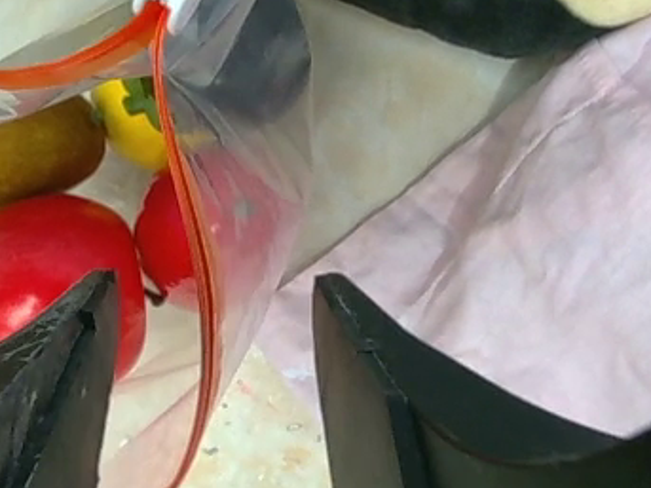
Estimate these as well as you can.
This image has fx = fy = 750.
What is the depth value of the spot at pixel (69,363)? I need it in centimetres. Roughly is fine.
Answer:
10 cm
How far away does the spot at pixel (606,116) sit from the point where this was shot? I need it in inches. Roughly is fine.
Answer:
12 in
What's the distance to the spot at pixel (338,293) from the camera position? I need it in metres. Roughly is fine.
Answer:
0.13 m
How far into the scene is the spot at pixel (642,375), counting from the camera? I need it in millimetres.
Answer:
305 mm
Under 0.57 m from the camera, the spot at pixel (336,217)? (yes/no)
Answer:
yes
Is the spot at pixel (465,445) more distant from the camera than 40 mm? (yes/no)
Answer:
yes
